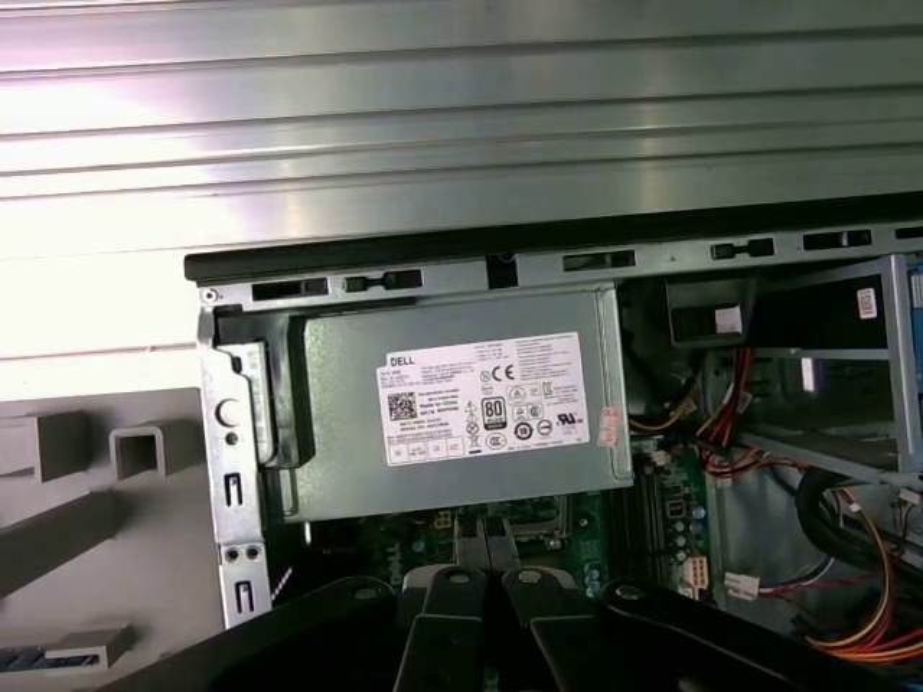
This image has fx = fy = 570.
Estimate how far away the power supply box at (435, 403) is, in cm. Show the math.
Physical size ≈ 11.9 cm
Edge pixels: (310, 417), (621, 384)
Size in the image = √((621 − 310)² + (417 − 384)²) = 313 px
Distance = focal length × physical size ÷ size in the image = 570 × 11.9 ÷ 313 = 21.7 cm
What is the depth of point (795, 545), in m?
0.39
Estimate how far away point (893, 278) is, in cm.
21.7
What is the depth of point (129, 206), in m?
0.37
